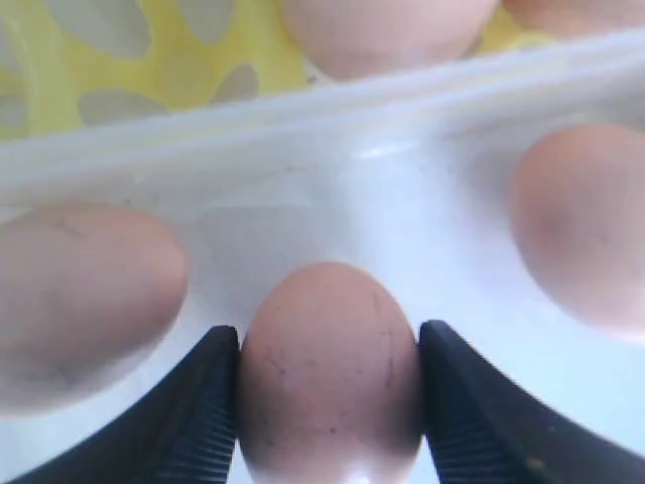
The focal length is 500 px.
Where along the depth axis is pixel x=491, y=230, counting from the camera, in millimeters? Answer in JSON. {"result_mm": 148}
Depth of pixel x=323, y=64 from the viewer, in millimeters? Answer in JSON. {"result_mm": 104}
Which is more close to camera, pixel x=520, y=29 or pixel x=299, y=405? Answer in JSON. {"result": "pixel x=299, y=405"}
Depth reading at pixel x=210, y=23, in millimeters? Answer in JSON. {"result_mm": 118}
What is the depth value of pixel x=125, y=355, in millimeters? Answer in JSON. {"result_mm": 103}
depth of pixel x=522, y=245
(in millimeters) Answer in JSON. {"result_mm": 119}
